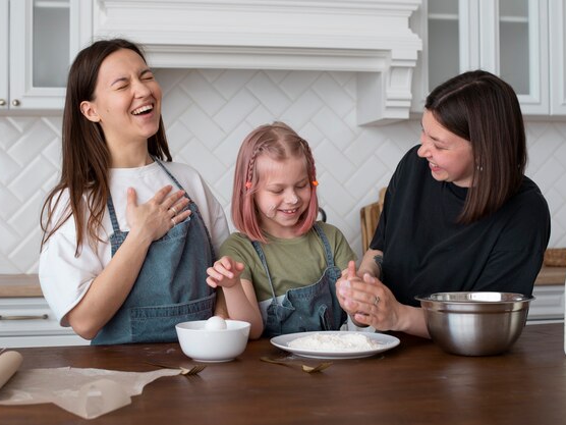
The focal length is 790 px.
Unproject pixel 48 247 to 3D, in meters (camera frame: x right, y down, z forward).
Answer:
(-0.50, 0.07, 1.70)

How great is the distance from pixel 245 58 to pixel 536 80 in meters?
1.25

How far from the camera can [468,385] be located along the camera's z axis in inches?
48.4

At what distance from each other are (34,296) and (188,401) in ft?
5.86

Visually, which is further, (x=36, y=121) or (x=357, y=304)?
(x=36, y=121)

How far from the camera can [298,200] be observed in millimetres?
1888

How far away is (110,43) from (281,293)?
2.38 ft

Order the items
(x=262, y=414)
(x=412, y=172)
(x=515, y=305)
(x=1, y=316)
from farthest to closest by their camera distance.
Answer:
(x=1, y=316) > (x=412, y=172) > (x=515, y=305) > (x=262, y=414)

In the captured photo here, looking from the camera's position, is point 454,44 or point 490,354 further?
point 454,44

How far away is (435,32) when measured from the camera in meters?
3.27

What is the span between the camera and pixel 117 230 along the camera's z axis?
1.74m

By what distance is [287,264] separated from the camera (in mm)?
1911

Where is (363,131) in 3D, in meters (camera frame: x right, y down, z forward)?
(0.35, -0.35, 3.44)

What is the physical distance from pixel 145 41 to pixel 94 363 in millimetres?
1689

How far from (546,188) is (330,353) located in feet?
8.28

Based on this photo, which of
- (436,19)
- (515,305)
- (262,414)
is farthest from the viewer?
(436,19)

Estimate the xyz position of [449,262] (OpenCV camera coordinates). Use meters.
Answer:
(0.39, 0.12, 1.83)

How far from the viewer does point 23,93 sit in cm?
295

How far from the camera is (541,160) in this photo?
3.63 m

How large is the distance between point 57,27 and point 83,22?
0.14 m

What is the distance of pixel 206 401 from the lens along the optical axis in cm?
113

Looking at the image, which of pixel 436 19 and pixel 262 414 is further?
pixel 436 19

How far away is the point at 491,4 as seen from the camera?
324cm
